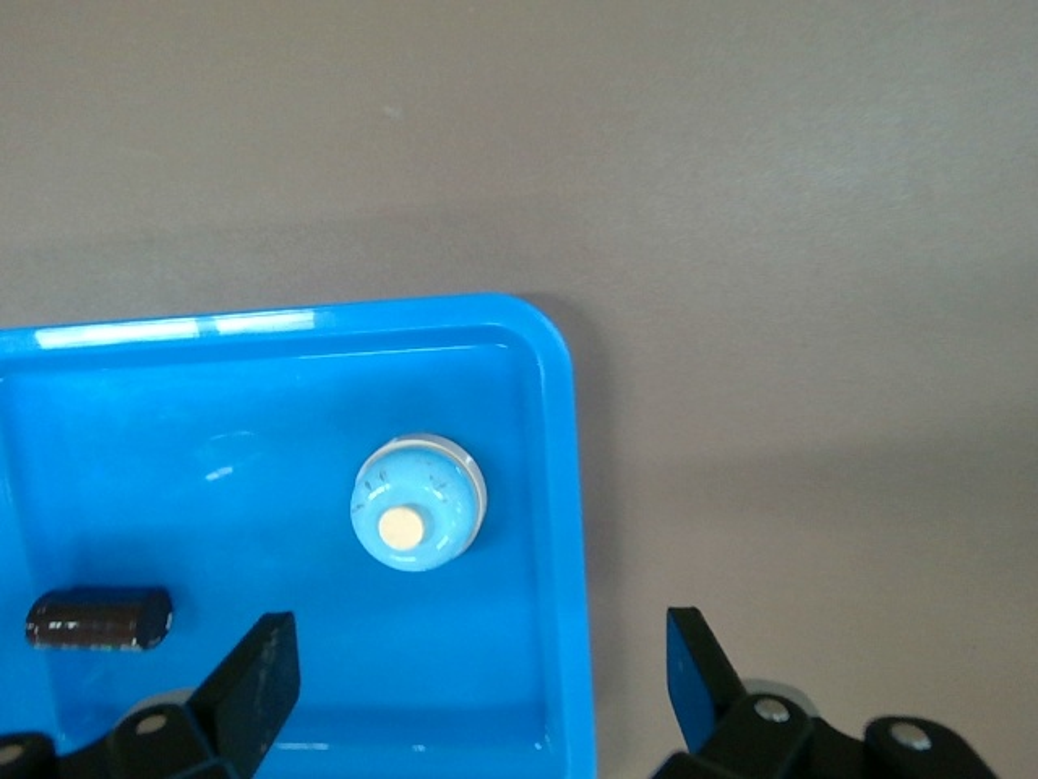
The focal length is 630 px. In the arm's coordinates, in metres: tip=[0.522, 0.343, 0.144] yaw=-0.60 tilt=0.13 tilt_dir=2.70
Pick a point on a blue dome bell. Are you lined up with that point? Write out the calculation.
Blue dome bell: at (417, 505)
Going straight down, the gripper lands at: (533, 480)
Gap right in the image ≈ -0.048 m
Gap up in the image ≈ -0.004 m
Image right, in the arm's axes = (cos(yaw), sin(yaw)) = (cos(-0.60), sin(-0.60)) = (0.825, -0.565)
Image up, in the arm's axes = (-sin(yaw), cos(yaw)) = (0.565, 0.825)
Move = gap right × image right + gap up × image up = -0.048 × (0.825, -0.565) + (-0.004) × (0.565, 0.825) = (-0.042, 0.024) m
New position = tip + move = (0.522, 0.343) + (-0.042, 0.024) = (0.480, 0.367) m
Distance to move = √((-0.042)² + 0.024²) = 0.048 m
Lined up (within 0.02 m)? 0.048 ≥ 0.02, so no
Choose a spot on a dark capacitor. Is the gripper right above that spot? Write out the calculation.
Dark capacitor: at (98, 617)
Going straight down, the gripper lands at: (533, 480)
Gap right in the image ≈ -0.223 m
Gap up in the image ≈ -0.071 m
Image right, in the arm's axes = (cos(yaw), sin(yaw)) = (cos(-0.60), sin(-0.60)) = (0.825, -0.565)
Image up, in the arm's axes = (-sin(yaw), cos(yaw)) = (0.565, 0.825)
Move = gap right × image right + gap up × image up = -0.223 × (0.825, -0.565) + (-0.071) × (0.565, 0.825) = (-0.224, 0.067) m
New position = tip + move = (0.522, 0.343) + (-0.224, 0.067) = (0.298, 0.410) m
Distance to move = √((-0.224)² + 0.067²) = 0.234 m
Lined up (within 0.02 m)? 0.234 ≥ 0.02, so no
